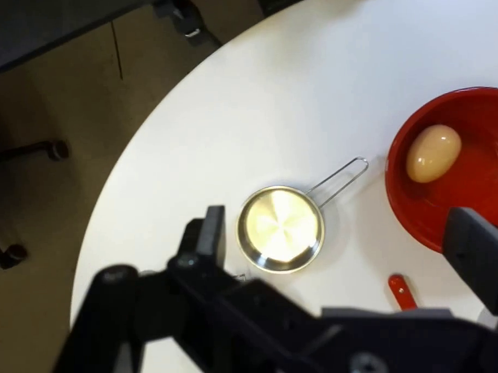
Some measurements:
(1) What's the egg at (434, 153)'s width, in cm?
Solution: 4.7
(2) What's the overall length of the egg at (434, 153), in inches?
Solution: 2.6
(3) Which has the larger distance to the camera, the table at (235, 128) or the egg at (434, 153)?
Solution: table
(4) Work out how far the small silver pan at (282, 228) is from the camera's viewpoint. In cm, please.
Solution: 47.6
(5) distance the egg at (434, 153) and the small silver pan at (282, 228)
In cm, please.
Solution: 18.6
